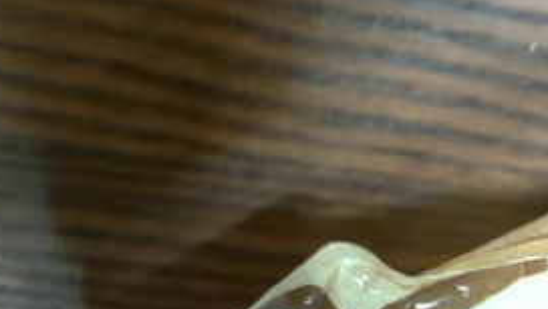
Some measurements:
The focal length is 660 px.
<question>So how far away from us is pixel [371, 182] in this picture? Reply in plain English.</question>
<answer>Measured from the camera, pixel [371, 182] is 8.6 cm away.</answer>
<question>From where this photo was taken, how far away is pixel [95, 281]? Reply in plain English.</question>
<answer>Seen from the camera, pixel [95, 281] lies at a depth of 8.9 cm.</answer>
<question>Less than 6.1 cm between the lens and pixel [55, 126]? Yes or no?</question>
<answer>No</answer>
